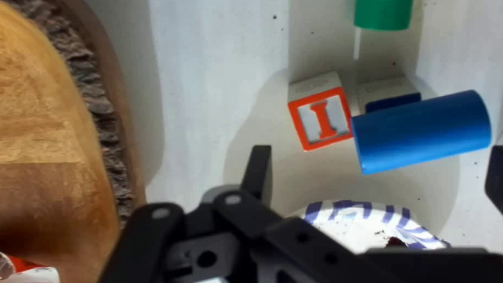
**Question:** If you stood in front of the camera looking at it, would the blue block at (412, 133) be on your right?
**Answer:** No.

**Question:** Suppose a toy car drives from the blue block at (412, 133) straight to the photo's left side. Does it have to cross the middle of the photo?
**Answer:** Yes.

